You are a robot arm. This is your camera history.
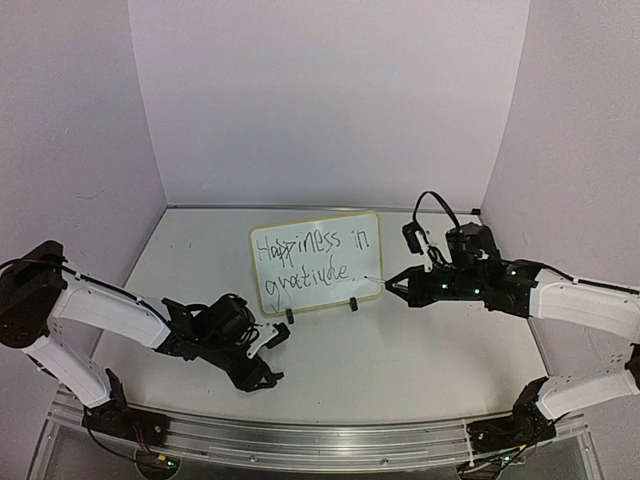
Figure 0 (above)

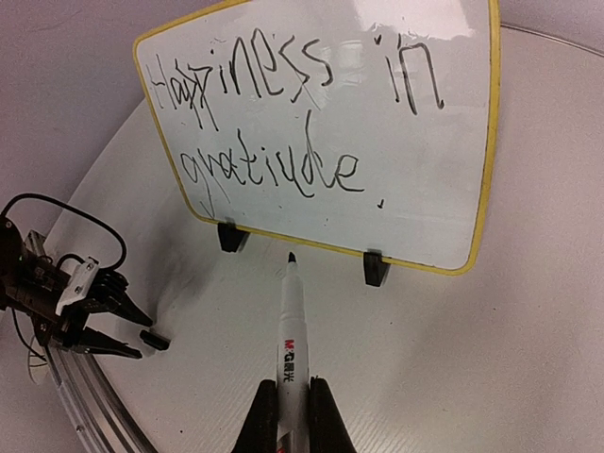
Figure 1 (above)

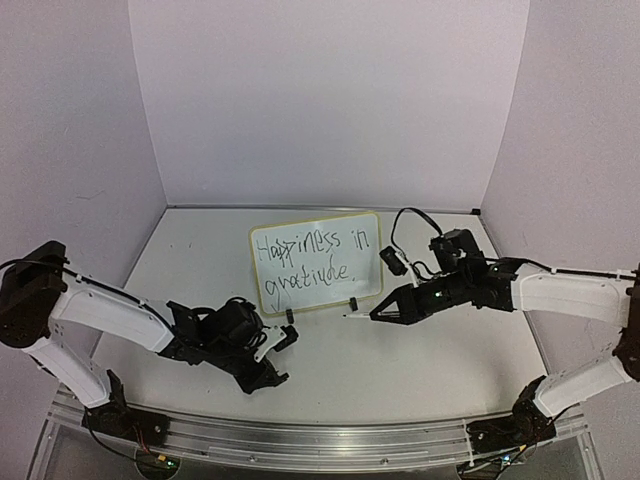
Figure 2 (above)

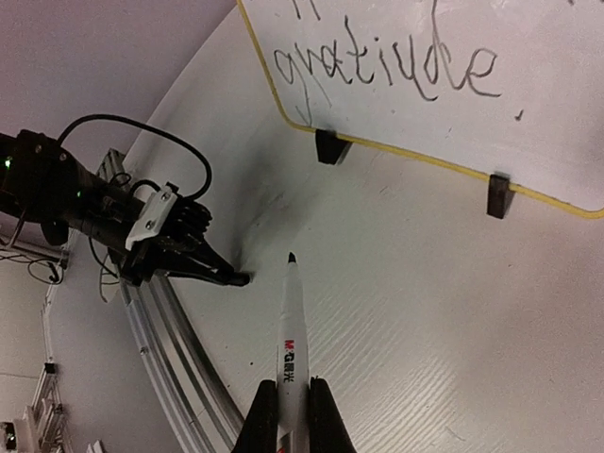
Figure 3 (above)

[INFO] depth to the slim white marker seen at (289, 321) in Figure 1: 4 inches
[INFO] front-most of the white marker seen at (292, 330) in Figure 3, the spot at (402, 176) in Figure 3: the white marker seen at (292, 330) in Figure 3
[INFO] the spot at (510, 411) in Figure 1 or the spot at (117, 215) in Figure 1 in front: the spot at (510, 411) in Figure 1
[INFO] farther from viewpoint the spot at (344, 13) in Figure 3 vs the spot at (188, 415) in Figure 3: the spot at (188, 415) in Figure 3
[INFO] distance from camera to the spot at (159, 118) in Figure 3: 23 inches
